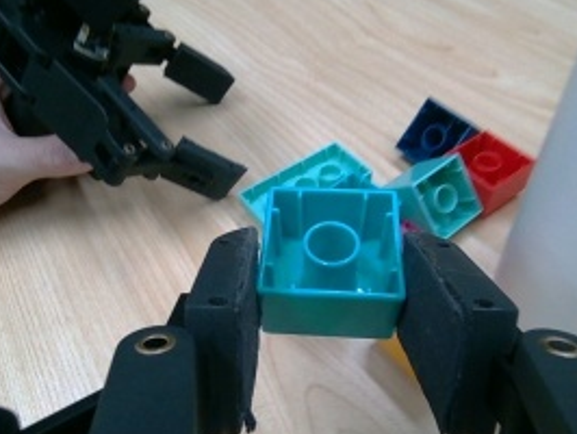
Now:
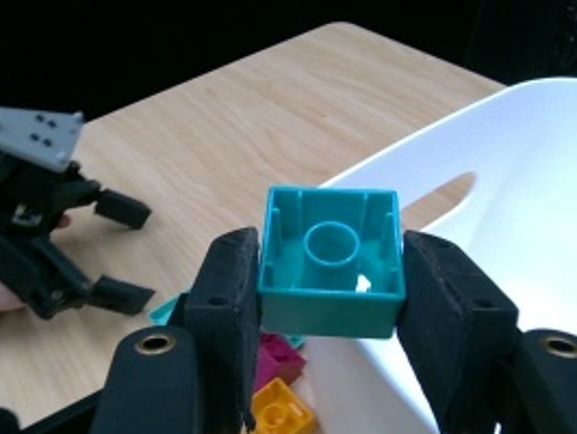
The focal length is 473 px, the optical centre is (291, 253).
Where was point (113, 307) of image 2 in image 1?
[195, 182]
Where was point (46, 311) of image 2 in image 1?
[114, 172]
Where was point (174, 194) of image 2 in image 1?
[257, 67]
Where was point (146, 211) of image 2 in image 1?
[228, 78]
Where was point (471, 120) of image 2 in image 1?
out of view
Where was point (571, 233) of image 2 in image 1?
out of view
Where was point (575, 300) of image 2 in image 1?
out of view
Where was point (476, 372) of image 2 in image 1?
on the gripper
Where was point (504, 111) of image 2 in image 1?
out of view
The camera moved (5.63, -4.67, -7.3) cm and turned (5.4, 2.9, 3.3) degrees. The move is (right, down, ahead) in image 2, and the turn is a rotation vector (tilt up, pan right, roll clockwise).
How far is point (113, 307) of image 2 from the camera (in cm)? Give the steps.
Same point in image 1: (195, 182)
Lens distortion: small
Without the rotation = (195, 182) rotated by (-5.4, -2.9, -3.3) degrees = (168, 233)
Shift in y = 233 - 307 = -74 px
Pixels from centre = 233 - 253 = -20 px
Depth = (focal length * move down - pixels from centre * move ahead) / shift = (473 * (-4.67) - (-20) * (-7.3)) / (-74) = (-2208.91 - 146) / (-74) = -2354.91 / (-74) = 31.8 cm
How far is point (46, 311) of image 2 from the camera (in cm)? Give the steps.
Same point in image 1: (114, 172)
Lens distortion: small
Without the rotation = (114, 172) rotated by (-5.4, -2.9, -3.3) degrees = (85, 227)
Shift in y = 227 - 311 = -84 px
Pixels from centre = 227 - 253 = -26 px
Depth = (focal length * move down - pixels from centre * move ahead) / shift = (473 * (-4.67) - (-26) * (-7.3)) / (-84) = (-2208.91 - 189.8) / (-84) = -2398.71 / (-84) = 28.6 cm
